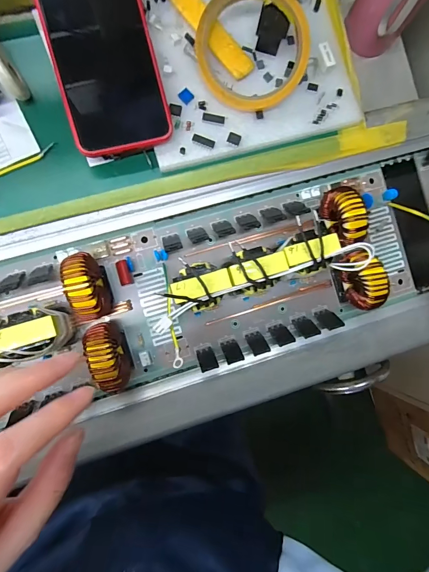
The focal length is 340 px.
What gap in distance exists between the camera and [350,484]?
121.1 centimetres

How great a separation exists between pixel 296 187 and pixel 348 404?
1156 millimetres

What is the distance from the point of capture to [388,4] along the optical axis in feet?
1.21

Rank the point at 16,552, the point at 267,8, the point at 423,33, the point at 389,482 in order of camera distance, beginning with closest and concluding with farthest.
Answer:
the point at 16,552, the point at 267,8, the point at 423,33, the point at 389,482

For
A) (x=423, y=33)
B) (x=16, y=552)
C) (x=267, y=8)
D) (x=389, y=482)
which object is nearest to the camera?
(x=16, y=552)

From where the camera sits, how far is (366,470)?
119.4 centimetres

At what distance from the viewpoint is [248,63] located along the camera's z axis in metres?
0.30

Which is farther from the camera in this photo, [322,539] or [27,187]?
[322,539]

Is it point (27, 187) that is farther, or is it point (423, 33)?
point (423, 33)

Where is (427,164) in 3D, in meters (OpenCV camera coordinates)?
(0.210, -0.120, 0.335)

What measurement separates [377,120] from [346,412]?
3.882 ft

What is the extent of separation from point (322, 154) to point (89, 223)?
21.6 centimetres

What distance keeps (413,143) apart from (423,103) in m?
0.04

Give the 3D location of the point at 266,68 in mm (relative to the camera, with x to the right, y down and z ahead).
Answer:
(45, -190, 302)

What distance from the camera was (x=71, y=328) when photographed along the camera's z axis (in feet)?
0.92

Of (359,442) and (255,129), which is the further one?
(359,442)

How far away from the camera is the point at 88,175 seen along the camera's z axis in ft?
0.97

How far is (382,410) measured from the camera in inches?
42.27

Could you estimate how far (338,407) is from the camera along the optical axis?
1280mm

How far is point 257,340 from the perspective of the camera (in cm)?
30.0

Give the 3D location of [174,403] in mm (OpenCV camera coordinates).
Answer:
(-35, 104, 303)

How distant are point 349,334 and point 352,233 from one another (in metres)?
0.09

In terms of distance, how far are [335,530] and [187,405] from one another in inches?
49.00
